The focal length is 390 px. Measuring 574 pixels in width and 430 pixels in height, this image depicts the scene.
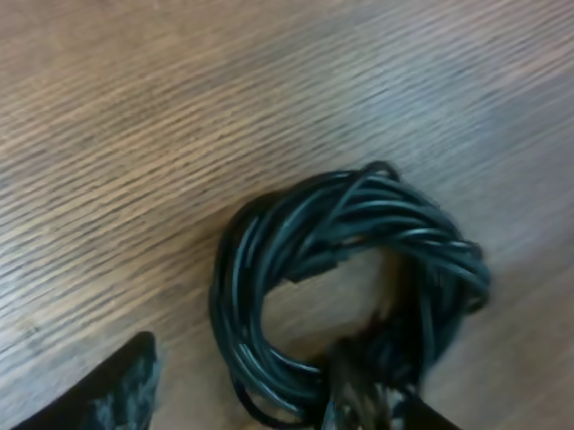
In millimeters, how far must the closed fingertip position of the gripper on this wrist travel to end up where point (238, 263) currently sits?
33

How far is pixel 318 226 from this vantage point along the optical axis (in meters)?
0.128

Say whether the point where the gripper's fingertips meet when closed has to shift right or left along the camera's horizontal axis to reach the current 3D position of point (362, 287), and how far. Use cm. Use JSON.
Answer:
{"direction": "right", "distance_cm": 3.9}

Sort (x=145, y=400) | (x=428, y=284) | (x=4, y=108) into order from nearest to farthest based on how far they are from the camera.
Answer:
(x=145, y=400), (x=4, y=108), (x=428, y=284)

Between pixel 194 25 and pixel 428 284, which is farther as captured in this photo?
pixel 428 284

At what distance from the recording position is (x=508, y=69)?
16.8 cm

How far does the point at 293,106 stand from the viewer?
0.136 meters

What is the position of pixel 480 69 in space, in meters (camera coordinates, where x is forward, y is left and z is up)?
(0.163, -0.077, 0.058)

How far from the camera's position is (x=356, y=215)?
0.135 metres

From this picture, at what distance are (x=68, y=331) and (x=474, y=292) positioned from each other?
0.145 meters

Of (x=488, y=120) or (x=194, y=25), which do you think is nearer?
(x=194, y=25)

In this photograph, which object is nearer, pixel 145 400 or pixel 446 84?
pixel 145 400

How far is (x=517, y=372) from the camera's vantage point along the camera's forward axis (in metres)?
0.182

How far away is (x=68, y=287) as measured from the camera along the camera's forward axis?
0.114 meters

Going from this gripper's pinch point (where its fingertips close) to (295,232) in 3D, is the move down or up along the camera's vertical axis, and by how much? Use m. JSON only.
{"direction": "up", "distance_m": 0.028}

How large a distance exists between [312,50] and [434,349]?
0.119 meters

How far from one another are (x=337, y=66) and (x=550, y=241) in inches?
4.96

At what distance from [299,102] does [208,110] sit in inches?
1.27

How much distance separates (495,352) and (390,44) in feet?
0.450

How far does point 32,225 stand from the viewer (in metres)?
0.109

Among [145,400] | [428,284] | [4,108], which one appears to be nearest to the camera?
[145,400]

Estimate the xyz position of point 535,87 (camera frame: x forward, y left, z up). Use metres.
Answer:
(0.174, -0.104, 0.054)

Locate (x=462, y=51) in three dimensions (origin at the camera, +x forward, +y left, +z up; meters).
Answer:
(0.159, -0.069, 0.064)

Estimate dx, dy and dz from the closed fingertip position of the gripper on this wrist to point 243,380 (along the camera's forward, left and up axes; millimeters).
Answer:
(32, 4, -21)

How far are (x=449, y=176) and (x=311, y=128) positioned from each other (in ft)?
0.203

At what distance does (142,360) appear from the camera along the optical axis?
79 mm

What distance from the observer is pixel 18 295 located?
10.9cm
